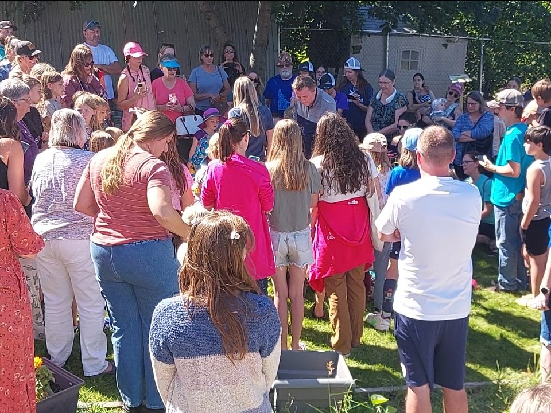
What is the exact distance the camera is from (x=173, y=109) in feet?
22.6

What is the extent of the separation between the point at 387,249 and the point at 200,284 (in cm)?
318

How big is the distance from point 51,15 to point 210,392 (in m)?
9.95

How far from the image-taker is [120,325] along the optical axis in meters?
3.50

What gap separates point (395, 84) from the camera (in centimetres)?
1217

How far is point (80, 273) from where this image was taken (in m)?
3.98

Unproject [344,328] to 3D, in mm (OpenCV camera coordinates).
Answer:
(510, 906, 4437)

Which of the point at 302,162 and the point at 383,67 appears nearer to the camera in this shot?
the point at 302,162

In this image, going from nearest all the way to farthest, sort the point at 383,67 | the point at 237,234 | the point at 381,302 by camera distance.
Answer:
the point at 237,234 < the point at 381,302 < the point at 383,67

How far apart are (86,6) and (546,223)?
877 cm

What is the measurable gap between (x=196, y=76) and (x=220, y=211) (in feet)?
19.5

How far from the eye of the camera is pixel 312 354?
3799 mm

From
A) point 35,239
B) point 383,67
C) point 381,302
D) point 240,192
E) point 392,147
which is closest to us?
point 35,239

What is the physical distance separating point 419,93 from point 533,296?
4.83m

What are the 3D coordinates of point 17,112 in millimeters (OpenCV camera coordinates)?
(-1832, -667, 4264)

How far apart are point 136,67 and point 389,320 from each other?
3867 mm

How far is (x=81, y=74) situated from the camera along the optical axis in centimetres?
597

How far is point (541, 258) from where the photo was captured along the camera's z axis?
540cm

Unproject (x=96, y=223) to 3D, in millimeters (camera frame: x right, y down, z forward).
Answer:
(-1036, 101, 3463)

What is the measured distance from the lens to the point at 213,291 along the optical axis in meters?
2.21

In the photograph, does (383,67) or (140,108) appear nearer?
(140,108)

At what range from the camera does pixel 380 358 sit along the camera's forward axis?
14.9 feet

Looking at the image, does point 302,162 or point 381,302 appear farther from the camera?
point 381,302
